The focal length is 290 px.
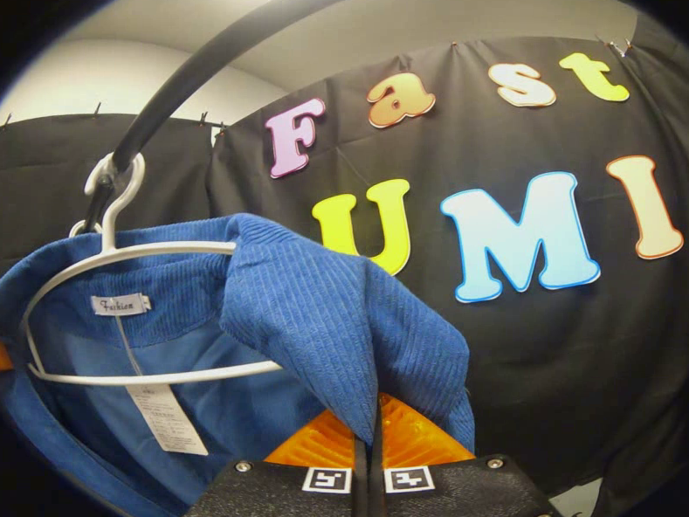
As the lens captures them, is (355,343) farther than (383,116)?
No

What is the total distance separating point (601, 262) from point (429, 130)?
2.001 ft

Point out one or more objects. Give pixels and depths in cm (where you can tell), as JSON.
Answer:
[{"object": "jacket", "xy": [331, 321], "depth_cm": 11.0}, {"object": "rail", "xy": [200, 67]}, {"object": "hanger", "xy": [156, 249]}, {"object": "long paper tag", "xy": [165, 417], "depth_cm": 14.6}]

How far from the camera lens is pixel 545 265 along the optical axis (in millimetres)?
510

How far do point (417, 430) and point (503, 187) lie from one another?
0.665 m

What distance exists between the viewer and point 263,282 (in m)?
0.124

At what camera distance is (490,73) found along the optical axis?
593 mm

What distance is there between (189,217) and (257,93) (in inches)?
77.36

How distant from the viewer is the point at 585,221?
0.463 m

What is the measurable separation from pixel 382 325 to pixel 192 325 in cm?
13.0

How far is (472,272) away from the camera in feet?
1.979

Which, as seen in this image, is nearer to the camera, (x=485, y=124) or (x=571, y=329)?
(x=571, y=329)

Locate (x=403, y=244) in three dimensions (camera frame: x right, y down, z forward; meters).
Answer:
(0.156, -0.043, 0.721)

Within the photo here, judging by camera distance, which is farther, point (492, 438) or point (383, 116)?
point (383, 116)

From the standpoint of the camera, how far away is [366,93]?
80.9 centimetres

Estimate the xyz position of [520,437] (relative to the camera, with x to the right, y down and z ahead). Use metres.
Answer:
(0.422, 0.502, 0.448)

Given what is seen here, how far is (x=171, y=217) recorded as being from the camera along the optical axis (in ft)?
3.170

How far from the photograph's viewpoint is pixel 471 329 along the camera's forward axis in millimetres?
582
